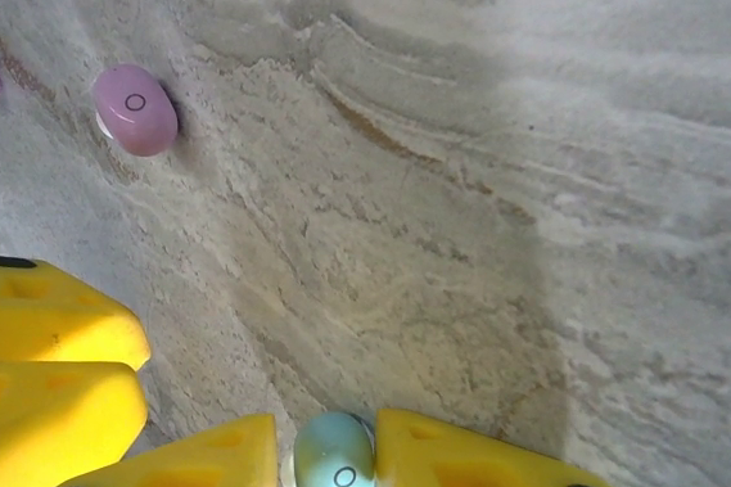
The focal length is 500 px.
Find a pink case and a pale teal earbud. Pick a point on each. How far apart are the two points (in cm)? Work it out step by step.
Pink case: pixel (135, 109), depth ≈ 10.6 cm
Pale teal earbud: pixel (329, 481), depth ≈ 8.7 cm
Gap across the image ≈ 8.1 cm
Depth gap = 10.6 − 8.7 = 1.9 cm
Straight-line distance = √(gap across the image² + depth gap²) = √(8.1² + 1.9²) = 8.3 cm
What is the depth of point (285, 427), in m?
0.12
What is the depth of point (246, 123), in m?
0.10
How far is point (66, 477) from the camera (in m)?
0.09
